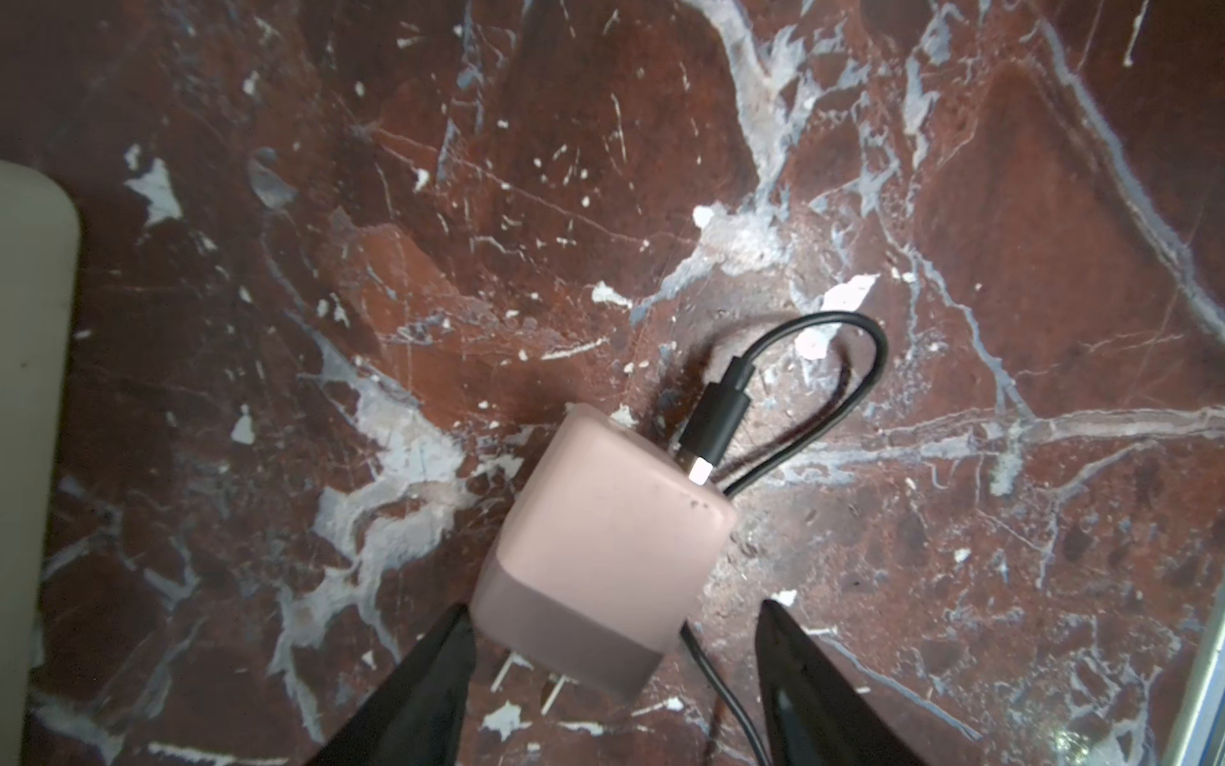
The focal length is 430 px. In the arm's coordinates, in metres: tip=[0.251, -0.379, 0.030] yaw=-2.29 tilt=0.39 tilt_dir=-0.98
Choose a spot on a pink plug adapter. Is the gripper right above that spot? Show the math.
Pink plug adapter: pixel (597, 567)
Going straight down, the gripper lands at: (609, 624)
Gap right in the image ≈ -0.002 m
Gap up in the image ≈ 0.016 m
Image right, in the arm's axes = (cos(yaw), sin(yaw)) = (cos(-2.29), sin(-2.29)) = (-0.659, -0.752)
Image up, in the arm's axes = (-sin(yaw), cos(yaw)) = (0.752, -0.659)
Move = gap right · image right + gap up · image up = -0.002 · (-0.659, -0.752) + 0.016 · (0.752, -0.659) = (0.013, -0.009) m
New position = tip + move = (0.251, -0.379) + (0.013, -0.009) = (0.264, -0.388) m
Distance to move = √(0.013² + (-0.009)²) = 0.016 m
Lined up (within 0.02 m)? 0.016 < 0.02, so yes
